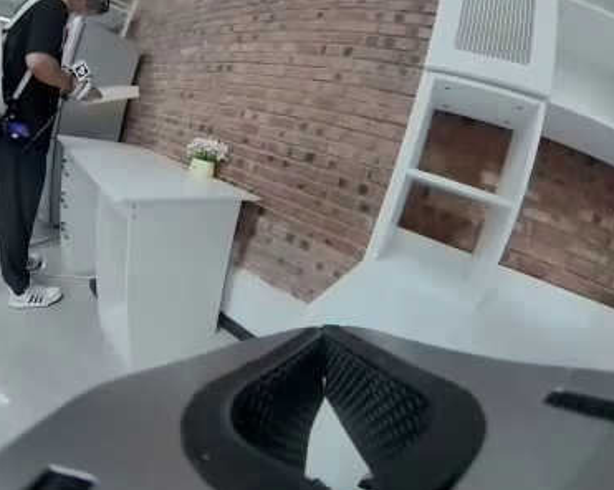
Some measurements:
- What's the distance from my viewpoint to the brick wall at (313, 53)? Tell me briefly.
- The camera is 85.4 cm from the brick wall at (313, 53).
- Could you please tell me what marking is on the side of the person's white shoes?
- Dark stripes
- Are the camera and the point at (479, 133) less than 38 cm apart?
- no
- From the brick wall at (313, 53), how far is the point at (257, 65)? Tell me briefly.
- About 30.8 cm.
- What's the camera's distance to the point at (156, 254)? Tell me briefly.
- Roughly 75.0 cm from the viewpoint.
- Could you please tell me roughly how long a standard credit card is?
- A standard credit card is about 8.6 centimetres long.
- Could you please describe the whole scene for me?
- This is a tilted view of an indoor room with white furniture set along a reddish-brown brick wall. A person in dark clothes stands at the left holding a device, near a white desk with a potted plant on it. A grey and black gripper fills the bottom of the picture.
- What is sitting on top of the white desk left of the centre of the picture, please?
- A potted plant with pale flowers
